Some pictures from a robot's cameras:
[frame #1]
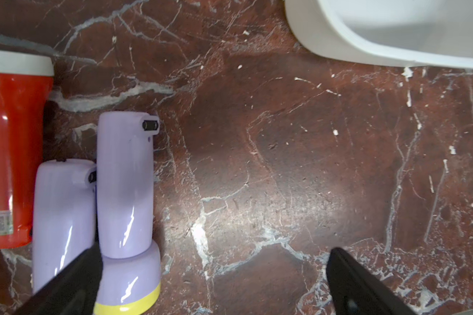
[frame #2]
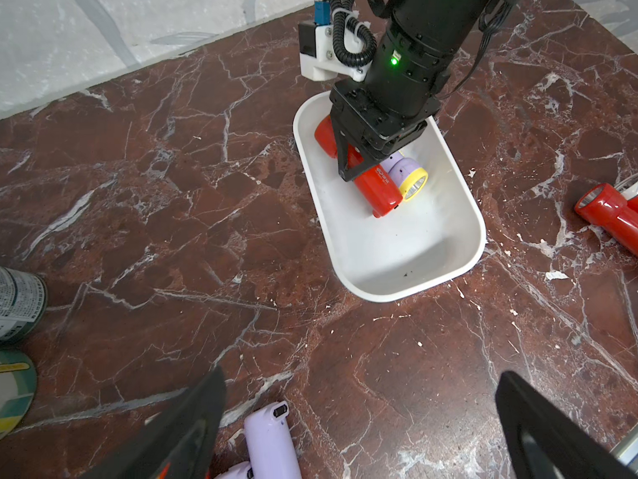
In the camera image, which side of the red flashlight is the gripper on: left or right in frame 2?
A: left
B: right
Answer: A
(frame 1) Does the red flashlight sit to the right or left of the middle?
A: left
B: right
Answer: A
